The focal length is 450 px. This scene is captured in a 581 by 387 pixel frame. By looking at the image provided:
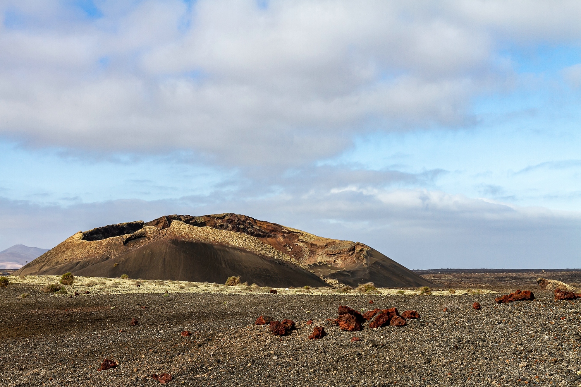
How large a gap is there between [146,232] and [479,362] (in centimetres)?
7164

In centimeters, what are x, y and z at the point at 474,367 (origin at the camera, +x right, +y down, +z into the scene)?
(462, 437, 1116)

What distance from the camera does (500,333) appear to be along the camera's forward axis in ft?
42.8

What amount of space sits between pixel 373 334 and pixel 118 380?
26.1 feet

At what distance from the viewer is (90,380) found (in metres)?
13.2

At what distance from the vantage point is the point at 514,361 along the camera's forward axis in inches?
439

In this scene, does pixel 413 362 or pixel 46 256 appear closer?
pixel 413 362

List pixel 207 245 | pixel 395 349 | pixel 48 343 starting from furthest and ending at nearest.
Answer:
pixel 207 245
pixel 48 343
pixel 395 349

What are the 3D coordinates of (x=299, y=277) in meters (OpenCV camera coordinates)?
(1.39, 12.88, 68.06)

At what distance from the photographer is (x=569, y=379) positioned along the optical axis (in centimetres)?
978

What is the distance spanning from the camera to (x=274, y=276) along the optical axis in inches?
2589

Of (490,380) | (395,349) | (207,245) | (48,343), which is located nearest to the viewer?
(490,380)

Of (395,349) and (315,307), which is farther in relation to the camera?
(315,307)

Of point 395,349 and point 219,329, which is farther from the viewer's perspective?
point 219,329

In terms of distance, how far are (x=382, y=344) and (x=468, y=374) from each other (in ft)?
10.5

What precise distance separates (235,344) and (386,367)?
18.6 feet

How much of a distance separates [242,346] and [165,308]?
11.4 m

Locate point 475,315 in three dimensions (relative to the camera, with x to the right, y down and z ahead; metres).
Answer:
(6.30, 4.15, 15.17)

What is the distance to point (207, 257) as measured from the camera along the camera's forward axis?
68.4 metres

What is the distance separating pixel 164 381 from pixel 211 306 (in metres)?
13.0

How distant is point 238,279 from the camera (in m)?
52.6

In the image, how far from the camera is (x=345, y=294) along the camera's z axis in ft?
109

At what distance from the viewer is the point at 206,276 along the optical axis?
63.5 metres
